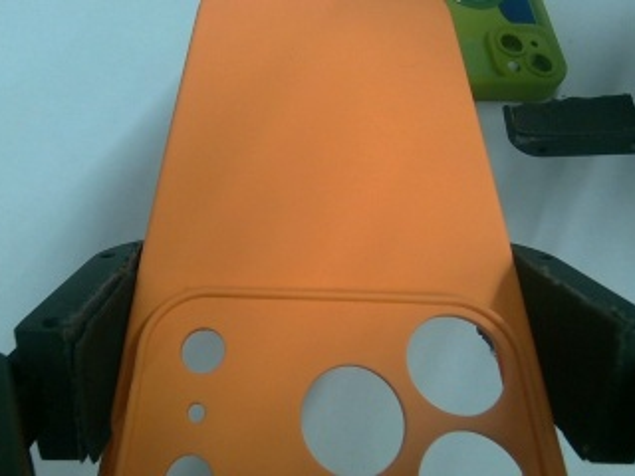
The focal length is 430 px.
Tell me if the case near x=322, y=197 is beyond 30 millimetres from the camera. True or false? True.
Guess how far point x=552, y=421 is from the lens. Give it in millimeters. 74
If I'm looking through this camera, how far away is point x=260, y=225? Give it in millimeters. 79
Of point x=507, y=179 and point x=193, y=231, which one is farther from the camera? point x=507, y=179
How far does the camera sit from point x=290, y=131? Give it in millimeters. 90
